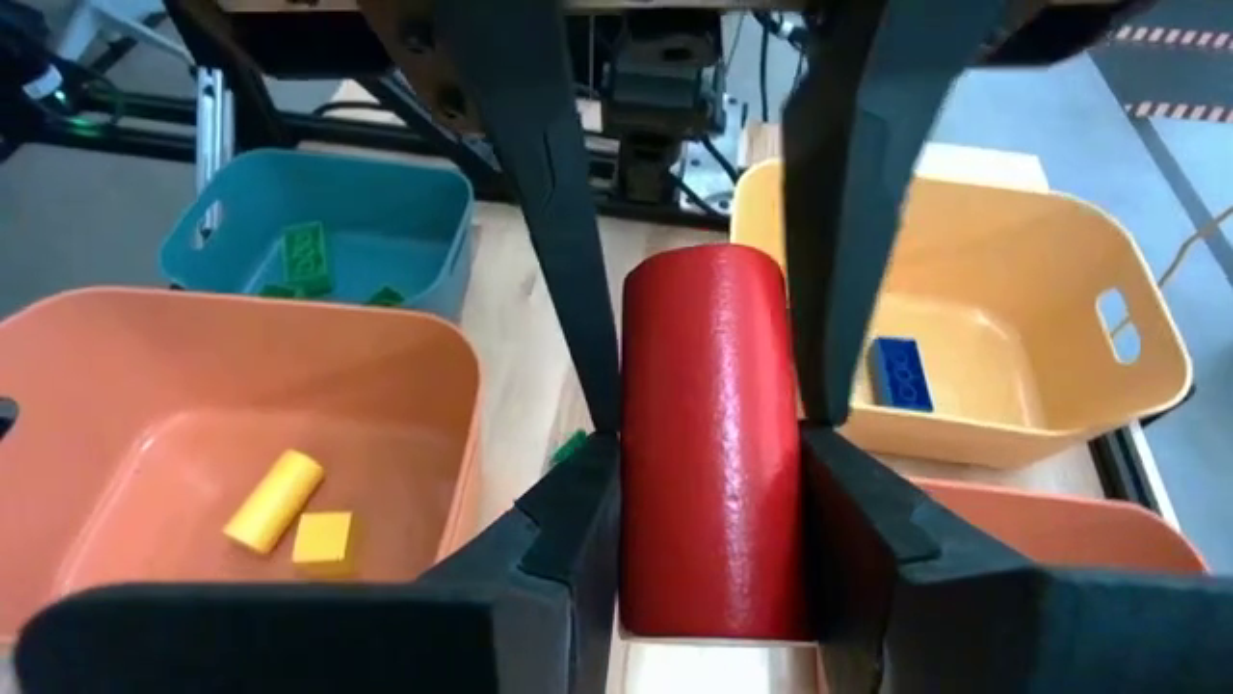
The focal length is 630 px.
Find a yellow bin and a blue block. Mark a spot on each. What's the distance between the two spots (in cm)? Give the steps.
Yellow bin: pixel (1008, 259), depth ≈ 48.6 cm
Blue block: pixel (896, 369), depth ≈ 46.5 cm
Offset in the image plane ≈ 13.0 cm
Depth offset = 48.6 - 46.5 = 2.1 cm
Distance = √(offset in the image plane² + depth offset²) = √(13.0² + 2.1²) = 13.2 cm
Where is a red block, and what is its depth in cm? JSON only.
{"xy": [713, 587], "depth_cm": 8.5}
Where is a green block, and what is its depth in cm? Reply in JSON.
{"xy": [305, 261], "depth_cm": 51.4}
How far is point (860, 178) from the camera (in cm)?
10.1
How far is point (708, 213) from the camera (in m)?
0.573
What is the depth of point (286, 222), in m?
0.533
